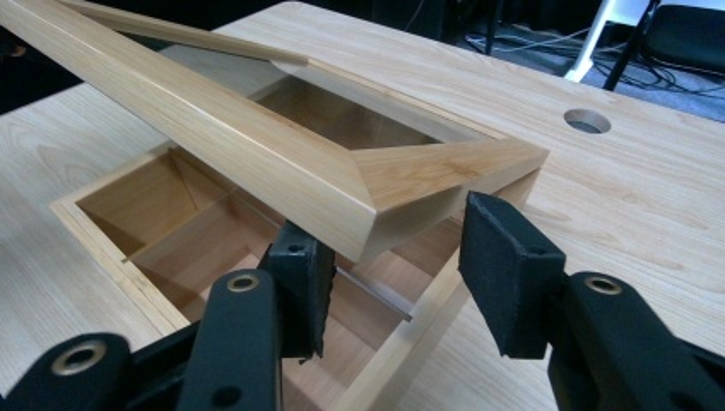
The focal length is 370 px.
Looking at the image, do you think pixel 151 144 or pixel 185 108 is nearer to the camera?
pixel 185 108

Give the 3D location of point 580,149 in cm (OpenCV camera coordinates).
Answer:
(22.7, -5.7, 38.4)

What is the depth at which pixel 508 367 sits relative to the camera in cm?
23.5

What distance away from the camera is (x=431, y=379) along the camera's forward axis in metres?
0.230

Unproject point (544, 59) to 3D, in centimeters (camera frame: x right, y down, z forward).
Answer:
(90.0, -71.9, 182.0)

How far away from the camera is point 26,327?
0.836ft

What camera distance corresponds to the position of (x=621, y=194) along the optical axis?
33.9 centimetres

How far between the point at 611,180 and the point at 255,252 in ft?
1.086

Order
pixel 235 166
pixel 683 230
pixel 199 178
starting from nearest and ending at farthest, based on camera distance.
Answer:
pixel 235 166, pixel 199 178, pixel 683 230

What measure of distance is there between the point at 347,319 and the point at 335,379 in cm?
3.6

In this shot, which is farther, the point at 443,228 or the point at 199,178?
the point at 199,178

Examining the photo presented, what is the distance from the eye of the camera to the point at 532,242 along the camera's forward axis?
2.89 inches

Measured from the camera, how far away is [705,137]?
397 mm

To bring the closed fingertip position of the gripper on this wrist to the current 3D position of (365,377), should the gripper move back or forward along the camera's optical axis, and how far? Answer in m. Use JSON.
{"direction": "forward", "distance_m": 0.048}

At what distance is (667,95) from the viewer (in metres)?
1.594

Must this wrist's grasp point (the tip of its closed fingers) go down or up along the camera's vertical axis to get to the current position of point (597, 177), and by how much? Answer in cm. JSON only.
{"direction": "up", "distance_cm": 3.3}

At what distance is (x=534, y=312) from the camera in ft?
0.238

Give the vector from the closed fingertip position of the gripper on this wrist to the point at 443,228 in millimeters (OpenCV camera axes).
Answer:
(43, 9, 126)

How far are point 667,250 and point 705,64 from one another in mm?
935

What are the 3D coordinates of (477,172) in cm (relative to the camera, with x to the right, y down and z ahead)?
(4.2, -1.2, 13.4)

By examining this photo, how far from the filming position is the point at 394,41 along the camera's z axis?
56.4 cm

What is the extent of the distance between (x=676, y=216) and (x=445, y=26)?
67.49 inches

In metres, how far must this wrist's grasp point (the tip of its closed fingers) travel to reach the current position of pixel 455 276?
0.098

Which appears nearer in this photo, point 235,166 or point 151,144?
point 235,166

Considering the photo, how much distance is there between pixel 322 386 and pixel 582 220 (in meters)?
0.253

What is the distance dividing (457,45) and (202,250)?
1.936 m

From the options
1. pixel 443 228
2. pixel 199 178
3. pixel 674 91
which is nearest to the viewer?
pixel 443 228
